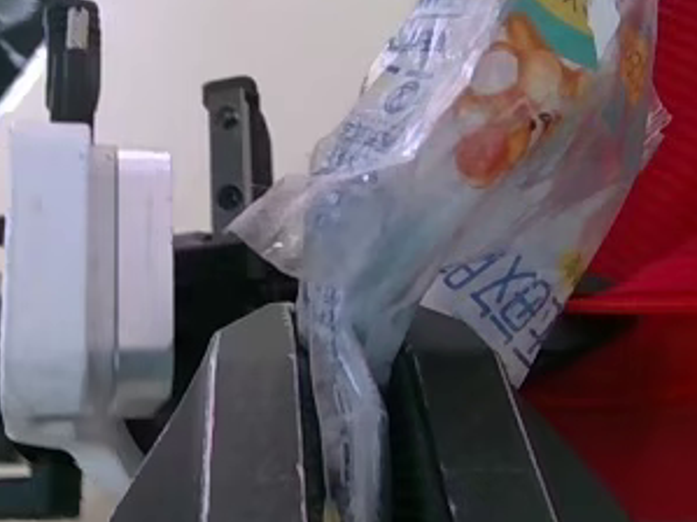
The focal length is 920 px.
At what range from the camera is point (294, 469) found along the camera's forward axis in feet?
0.205

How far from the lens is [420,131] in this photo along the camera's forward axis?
0.080 m

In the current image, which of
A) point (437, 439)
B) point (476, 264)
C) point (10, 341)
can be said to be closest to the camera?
point (437, 439)

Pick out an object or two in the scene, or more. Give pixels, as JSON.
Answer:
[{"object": "clear plastic packet", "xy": [511, 73]}]

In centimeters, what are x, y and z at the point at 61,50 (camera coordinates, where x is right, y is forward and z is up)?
(-5.1, 15.7, 3.8)

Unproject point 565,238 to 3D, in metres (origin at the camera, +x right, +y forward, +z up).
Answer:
(0.025, 0.111, 0.003)

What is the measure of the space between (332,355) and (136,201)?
0.254 feet

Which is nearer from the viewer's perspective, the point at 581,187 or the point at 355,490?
the point at 355,490

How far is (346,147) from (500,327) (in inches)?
1.39

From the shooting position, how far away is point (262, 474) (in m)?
0.062

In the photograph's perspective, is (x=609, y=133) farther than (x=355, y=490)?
Yes

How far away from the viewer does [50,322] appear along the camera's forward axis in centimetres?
13.4

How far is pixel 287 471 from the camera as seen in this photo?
62mm

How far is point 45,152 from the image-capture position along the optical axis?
136 millimetres

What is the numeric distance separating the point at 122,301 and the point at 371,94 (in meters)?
0.068

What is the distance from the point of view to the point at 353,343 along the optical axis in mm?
75

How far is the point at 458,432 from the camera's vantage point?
0.069 metres
